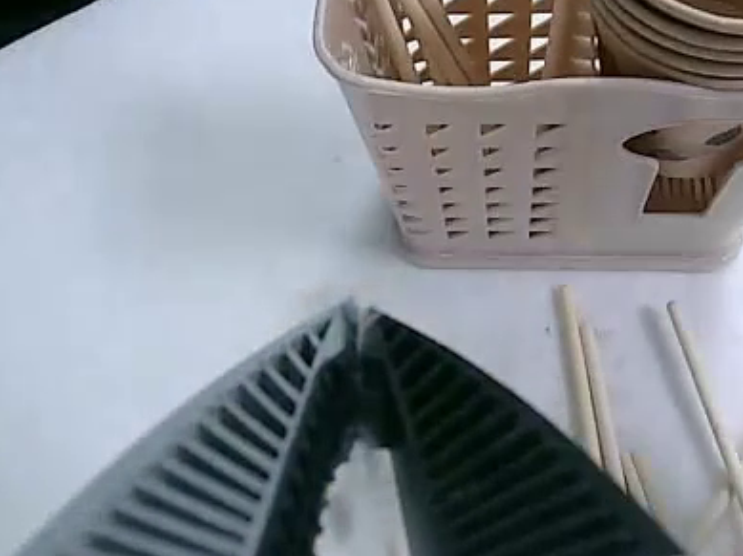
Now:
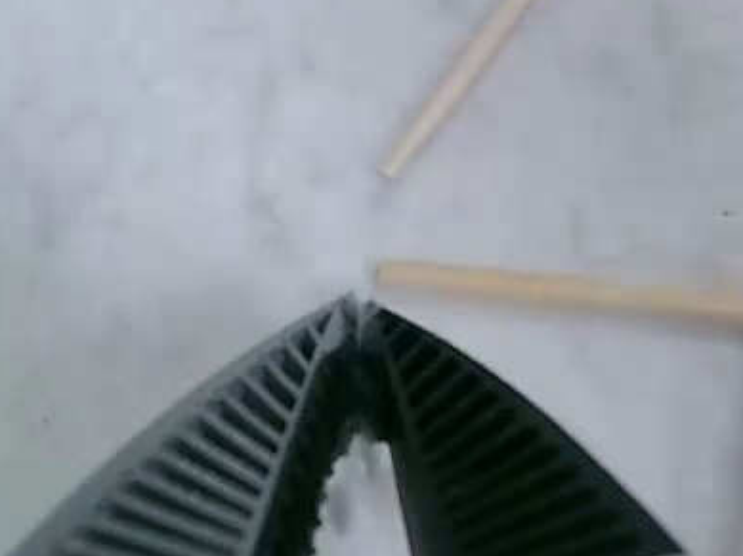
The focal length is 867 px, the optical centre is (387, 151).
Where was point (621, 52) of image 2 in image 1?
out of view
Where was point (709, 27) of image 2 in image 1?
out of view
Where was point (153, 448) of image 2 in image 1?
on the gripper
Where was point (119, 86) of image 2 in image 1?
out of view
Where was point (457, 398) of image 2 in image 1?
on the gripper
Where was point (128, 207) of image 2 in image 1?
out of view
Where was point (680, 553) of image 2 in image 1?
on the gripper
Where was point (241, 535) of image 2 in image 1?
on the gripper
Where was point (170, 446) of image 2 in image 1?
on the gripper
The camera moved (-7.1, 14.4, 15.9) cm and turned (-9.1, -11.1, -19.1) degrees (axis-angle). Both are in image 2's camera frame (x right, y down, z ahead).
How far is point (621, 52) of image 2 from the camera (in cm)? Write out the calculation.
Match in image 1: out of view, so can't triangulate
Depth ≈ 15.8 cm
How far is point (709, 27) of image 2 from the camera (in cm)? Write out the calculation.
Match in image 1: out of view, so can't triangulate
Depth ≈ 15.6 cm
